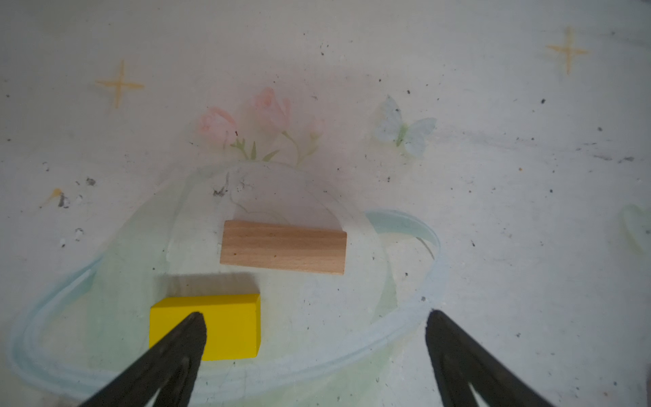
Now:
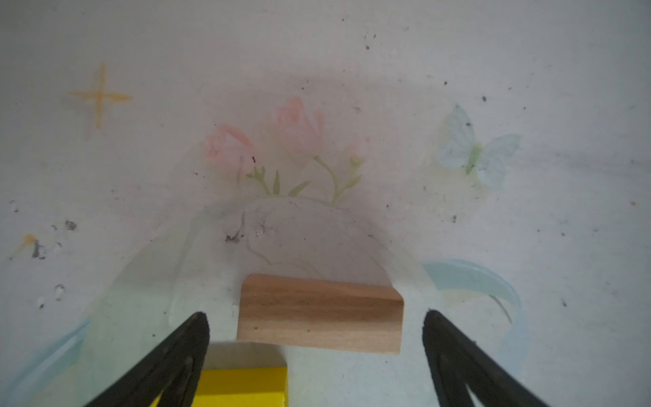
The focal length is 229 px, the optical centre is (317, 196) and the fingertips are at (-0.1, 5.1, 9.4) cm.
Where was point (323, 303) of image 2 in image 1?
[286, 235]
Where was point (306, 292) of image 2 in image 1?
[273, 227]
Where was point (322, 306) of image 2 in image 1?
[285, 237]
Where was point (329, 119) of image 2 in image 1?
[294, 104]
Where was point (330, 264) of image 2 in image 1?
[294, 212]
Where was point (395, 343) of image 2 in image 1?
[340, 265]
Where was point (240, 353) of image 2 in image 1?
[222, 282]
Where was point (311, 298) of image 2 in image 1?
[277, 231]
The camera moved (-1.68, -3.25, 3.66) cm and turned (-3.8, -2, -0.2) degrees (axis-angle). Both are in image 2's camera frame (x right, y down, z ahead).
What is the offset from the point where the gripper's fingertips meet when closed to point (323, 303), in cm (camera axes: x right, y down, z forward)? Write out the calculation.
Same point in image 1: (286, 235)
Lens distortion: small
Without the rotation = (286, 235) rotated by (3.8, 2, 0.2) degrees = (294, 219)
Disparity in y = 219 - 303 = -84 px
Pixels from centre = 219 - 196 = 23 px
Depth = (focal length * move down - pixels from centre * move ahead) / disparity = (229 * (-3.25) - 23 * 3.66) / (-84) = (-744.25 - 84.18) / (-84) = -828.43 / (-84) = 9.9 cm
Right of the camera: about 0.2 cm
Down from the camera: about 4.3 cm
From the fingertips = (right, down, depth) - fingertips = (0.2, 4.3, 9.9) - (-0.1, 5.1, 9.4) = (0.3, -0.8, 0.5) cm
Would closing now pinch that exact spot? maybe
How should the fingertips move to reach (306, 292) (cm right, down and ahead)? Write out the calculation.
Same point in image 1: (273, 227)
Lens distortion: small
Without the rotation = (273, 227) rotated by (3.8, 2, 0.2) degrees = (281, 211)
Disparity in y = 211 - 292 = -81 px
Pixels from centre = 211 - 196 = 15 px
Depth = (focal length * move down - pixels from centre * move ahead) / disparity = (229 * (-3.25) - 15 * 3.66) / (-81) = (-744.25 - 54.9) / (-81) = -799.15 / (-81) = 9.9 cm
Right of the camera: about -0.5 cm
Down from the camera: about 3.9 cm
From the fingertips = (right, down, depth) - fingertips = (-0.5, 3.9, 9.9) - (-0.1, 5.1, 9.4) = (-0.4, -1.2, 0.5) cm
Would closing now pinch that exact spot? maybe
